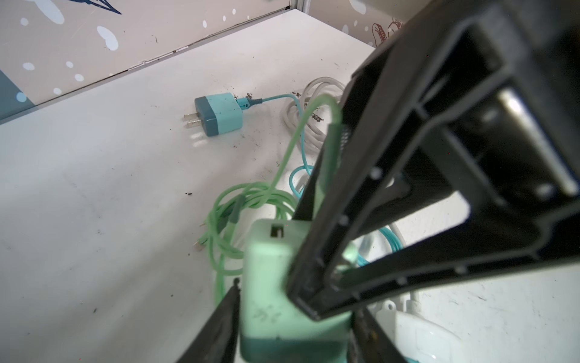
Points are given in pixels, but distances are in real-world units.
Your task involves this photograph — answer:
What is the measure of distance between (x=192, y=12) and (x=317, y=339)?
465mm

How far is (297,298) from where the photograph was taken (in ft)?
0.21

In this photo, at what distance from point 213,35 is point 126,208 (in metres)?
0.37

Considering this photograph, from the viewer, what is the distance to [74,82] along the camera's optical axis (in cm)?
27.2

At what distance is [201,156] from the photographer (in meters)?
0.23

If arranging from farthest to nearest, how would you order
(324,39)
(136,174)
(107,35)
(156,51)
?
(324,39)
(156,51)
(107,35)
(136,174)

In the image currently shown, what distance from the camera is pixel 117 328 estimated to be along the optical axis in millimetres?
140

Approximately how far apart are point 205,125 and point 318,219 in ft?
0.68

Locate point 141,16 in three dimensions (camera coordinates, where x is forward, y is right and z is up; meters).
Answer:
(0.300, -0.218, 0.222)

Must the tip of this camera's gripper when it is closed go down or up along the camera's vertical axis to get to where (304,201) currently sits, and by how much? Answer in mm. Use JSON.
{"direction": "up", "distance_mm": 41}

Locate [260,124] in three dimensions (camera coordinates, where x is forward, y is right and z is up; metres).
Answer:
(0.268, -0.038, 0.065)

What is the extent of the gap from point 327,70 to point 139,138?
1.022 feet

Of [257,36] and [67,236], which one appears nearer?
[67,236]

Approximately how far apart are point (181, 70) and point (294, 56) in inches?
7.72

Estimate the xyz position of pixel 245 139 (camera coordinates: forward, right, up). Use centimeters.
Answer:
(25.0, -5.3, 4.3)

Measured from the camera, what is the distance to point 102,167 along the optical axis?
0.659ft

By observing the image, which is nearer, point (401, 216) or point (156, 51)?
point (401, 216)

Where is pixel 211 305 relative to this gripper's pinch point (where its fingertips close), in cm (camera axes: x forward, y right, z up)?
(6.1, -5.9, -4.0)

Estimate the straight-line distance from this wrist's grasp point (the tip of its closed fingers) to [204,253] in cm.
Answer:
10.8

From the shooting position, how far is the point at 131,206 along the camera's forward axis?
185mm

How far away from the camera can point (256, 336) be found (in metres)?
0.07

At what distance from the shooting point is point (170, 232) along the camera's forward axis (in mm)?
178

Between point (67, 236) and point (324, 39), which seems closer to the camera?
point (67, 236)

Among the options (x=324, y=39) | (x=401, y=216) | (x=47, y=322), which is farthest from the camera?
(x=324, y=39)

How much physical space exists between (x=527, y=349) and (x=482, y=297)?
0.04m

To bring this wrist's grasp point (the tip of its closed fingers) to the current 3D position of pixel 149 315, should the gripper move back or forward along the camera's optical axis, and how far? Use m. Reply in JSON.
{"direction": "forward", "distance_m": 0.052}

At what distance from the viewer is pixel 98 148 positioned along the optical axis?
0.21 metres
